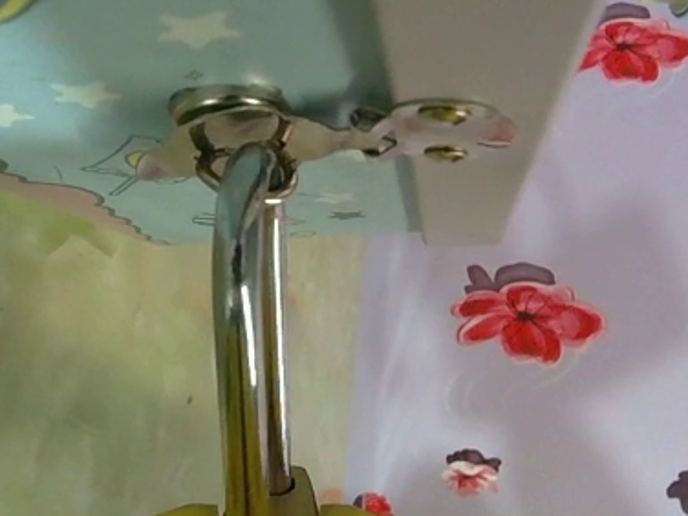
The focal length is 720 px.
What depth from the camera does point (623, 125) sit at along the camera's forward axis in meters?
0.678

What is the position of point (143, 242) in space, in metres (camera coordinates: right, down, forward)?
(-0.050, -0.004, 0.175)

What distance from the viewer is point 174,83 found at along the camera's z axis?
6.5 centimetres

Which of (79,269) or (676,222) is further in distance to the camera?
(676,222)

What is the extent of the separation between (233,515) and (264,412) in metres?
0.011

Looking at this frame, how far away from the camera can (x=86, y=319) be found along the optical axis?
147 millimetres

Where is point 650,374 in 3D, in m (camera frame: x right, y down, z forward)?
(0.242, 0.093, 0.604)

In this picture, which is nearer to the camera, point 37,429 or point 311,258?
point 37,429

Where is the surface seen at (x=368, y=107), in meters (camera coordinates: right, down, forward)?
(0.002, -0.015, 0.072)

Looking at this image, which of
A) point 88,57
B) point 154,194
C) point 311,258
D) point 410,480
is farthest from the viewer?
point 410,480

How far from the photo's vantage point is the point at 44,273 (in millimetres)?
131

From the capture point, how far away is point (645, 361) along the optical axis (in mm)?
608

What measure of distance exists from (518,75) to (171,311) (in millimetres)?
146

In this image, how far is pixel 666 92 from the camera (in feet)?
2.242

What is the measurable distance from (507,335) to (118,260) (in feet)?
1.660

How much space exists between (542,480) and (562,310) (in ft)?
0.463

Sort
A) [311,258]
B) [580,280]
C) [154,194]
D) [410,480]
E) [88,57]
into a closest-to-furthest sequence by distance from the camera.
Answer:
[88,57] < [154,194] < [311,258] < [410,480] < [580,280]

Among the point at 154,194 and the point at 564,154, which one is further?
the point at 564,154

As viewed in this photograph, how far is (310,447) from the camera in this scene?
1.316 ft

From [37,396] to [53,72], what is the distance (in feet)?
0.284

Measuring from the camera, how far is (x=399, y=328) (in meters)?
0.638

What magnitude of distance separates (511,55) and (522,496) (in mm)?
573

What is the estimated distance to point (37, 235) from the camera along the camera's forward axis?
5.05 inches
